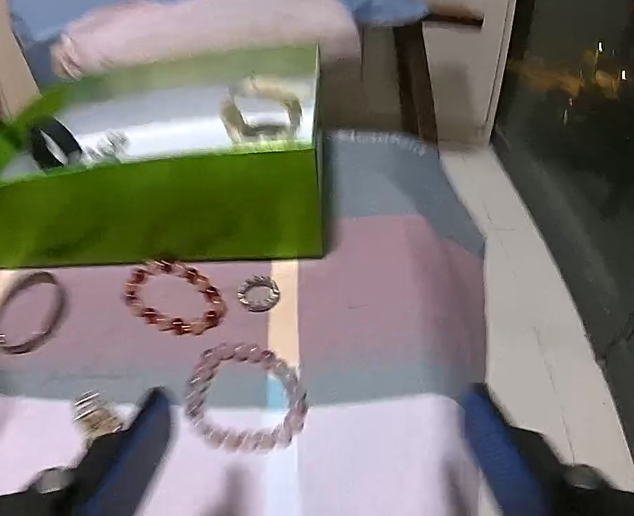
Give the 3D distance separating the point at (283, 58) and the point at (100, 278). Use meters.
0.247 m
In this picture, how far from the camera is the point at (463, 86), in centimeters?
111.4 cm
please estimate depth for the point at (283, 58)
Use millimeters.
359 mm
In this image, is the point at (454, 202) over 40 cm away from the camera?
no
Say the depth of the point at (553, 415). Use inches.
23.9 in
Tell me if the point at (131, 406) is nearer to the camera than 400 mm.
yes
